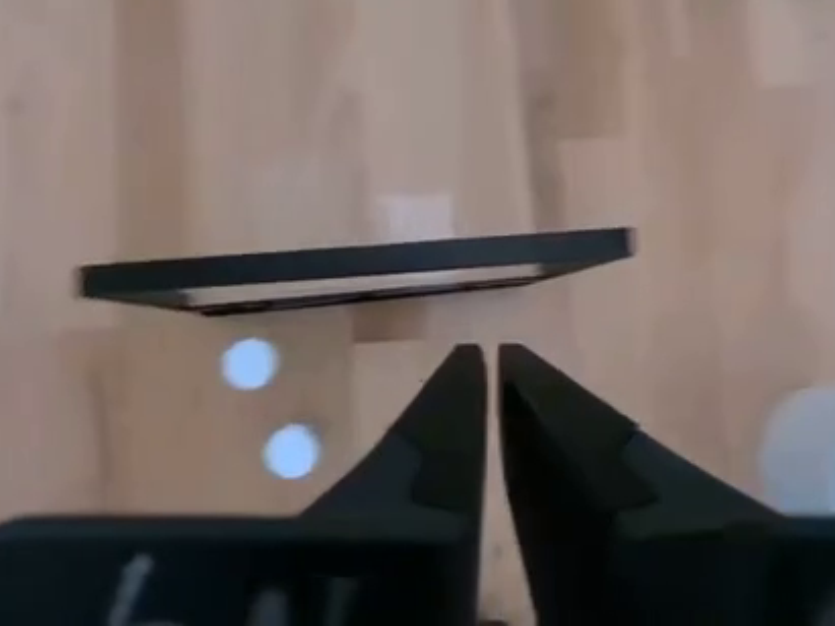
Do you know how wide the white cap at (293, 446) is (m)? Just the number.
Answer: 0.028
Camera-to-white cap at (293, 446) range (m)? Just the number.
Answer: 0.341
